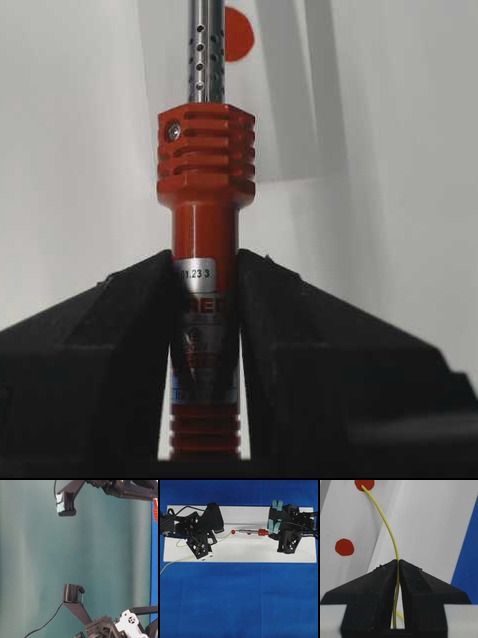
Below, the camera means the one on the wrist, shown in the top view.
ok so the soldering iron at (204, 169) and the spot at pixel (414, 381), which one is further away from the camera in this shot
soldering iron at (204, 169)
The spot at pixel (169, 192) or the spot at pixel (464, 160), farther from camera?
spot at pixel (464, 160)
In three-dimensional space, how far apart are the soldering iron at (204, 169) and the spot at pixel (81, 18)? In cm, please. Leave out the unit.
11.1
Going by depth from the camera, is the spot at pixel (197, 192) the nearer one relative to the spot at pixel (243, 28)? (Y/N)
Y.
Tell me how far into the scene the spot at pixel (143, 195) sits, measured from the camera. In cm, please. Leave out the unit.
23.1
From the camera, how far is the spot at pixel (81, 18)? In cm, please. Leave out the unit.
23.0
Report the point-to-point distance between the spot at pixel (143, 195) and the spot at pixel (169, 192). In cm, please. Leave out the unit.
8.0
